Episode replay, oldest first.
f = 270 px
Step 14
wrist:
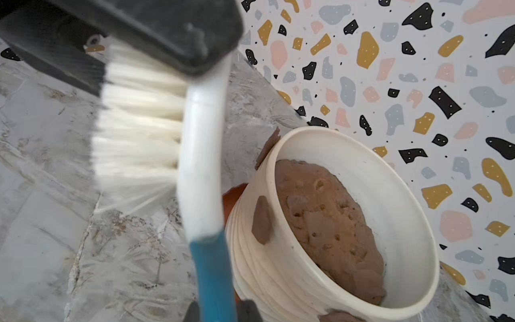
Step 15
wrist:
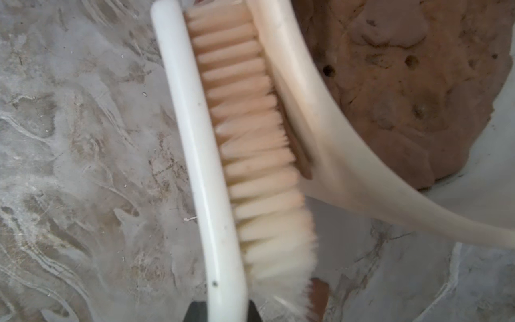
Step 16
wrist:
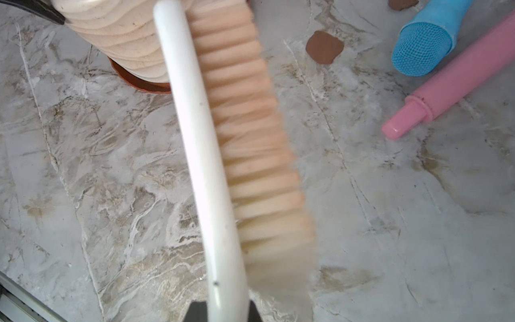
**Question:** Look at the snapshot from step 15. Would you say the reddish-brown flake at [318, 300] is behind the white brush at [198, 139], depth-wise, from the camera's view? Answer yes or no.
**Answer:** yes

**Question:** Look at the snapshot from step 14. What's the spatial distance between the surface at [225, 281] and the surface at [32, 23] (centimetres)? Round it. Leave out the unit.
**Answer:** 10

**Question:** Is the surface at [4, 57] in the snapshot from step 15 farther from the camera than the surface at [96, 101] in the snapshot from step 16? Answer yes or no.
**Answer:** no

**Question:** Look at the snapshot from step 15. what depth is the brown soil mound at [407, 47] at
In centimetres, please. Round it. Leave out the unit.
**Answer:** 16

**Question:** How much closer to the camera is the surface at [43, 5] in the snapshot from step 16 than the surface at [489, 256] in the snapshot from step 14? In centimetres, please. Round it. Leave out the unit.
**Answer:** 36

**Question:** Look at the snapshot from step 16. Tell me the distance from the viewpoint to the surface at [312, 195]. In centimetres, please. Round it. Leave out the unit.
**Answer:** 31

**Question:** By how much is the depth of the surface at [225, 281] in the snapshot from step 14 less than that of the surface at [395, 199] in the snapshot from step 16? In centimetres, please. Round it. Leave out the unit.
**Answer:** 23

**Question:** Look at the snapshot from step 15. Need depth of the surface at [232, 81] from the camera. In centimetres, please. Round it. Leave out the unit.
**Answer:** 8

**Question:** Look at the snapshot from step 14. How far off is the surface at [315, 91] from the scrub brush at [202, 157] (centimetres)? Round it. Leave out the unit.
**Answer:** 63

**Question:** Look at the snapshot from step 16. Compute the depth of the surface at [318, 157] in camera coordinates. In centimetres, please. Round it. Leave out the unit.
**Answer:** 32

